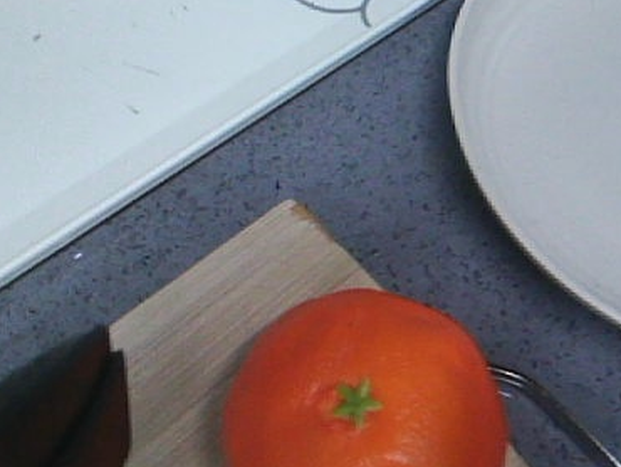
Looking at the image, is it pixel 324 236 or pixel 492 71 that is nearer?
pixel 324 236

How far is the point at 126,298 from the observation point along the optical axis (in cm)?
26.7

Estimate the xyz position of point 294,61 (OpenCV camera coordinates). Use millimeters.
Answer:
(-6, -64, 307)

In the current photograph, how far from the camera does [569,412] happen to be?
9.98 inches

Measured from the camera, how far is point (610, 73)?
313 millimetres

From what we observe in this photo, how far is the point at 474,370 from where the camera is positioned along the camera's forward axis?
20.0 centimetres

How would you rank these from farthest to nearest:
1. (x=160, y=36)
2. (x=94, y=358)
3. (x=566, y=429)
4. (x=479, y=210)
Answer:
(x=160, y=36), (x=479, y=210), (x=566, y=429), (x=94, y=358)

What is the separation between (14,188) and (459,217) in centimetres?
14.7

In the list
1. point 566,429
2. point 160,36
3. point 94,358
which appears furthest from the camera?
point 160,36

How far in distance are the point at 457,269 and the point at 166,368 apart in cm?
10.0

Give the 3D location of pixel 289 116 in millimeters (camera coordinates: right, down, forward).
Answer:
(-8, -42, 300)

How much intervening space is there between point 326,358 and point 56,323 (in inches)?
4.14

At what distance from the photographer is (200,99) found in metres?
0.297

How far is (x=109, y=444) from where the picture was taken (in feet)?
0.385

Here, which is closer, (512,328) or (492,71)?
(512,328)

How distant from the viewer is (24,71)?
0.978 feet

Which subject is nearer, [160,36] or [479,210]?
[479,210]

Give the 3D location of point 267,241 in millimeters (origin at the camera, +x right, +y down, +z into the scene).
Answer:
(-13, 2, 262)

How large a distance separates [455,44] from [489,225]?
0.215ft

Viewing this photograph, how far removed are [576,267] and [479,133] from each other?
5.8 cm

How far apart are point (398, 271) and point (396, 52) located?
91 mm

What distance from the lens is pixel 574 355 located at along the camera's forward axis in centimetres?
26.7

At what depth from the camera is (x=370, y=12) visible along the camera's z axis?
12.53 inches
